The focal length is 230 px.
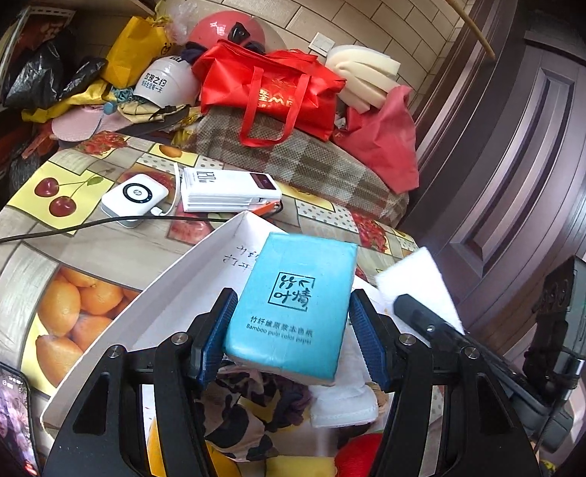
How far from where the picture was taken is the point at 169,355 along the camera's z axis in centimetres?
6.3

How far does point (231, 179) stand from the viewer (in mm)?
328

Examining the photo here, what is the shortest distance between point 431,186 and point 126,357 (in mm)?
928

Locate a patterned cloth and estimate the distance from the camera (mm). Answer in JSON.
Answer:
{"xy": [243, 411], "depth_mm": 91}

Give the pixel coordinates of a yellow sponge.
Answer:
(300, 469)

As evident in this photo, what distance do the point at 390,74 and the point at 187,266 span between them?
0.75 metres

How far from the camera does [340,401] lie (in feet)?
0.38

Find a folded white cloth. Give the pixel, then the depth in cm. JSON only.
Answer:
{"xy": [343, 403], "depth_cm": 11.5}

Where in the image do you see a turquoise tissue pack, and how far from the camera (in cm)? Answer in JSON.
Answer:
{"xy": [292, 308], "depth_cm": 9.5}

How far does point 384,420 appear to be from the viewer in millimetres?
154

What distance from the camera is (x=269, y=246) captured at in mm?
117

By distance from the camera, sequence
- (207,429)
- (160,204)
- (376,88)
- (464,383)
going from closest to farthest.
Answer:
(464,383)
(207,429)
(160,204)
(376,88)

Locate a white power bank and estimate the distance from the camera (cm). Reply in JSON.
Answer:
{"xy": [229, 189], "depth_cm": 31.1}

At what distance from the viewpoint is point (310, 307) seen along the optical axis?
3.74 inches

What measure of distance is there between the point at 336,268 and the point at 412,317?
0.273 ft

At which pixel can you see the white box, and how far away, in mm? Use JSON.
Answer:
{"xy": [204, 255], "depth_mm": 223}

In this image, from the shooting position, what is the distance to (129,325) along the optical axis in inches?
4.81

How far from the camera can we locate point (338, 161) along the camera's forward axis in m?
0.65

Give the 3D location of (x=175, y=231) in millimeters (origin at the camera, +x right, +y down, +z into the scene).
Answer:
(-141, -9, 256)

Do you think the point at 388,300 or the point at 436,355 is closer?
the point at 436,355

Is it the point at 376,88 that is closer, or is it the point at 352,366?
the point at 352,366

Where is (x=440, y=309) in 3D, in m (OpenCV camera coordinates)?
(0.107, 0.051, 0.139)
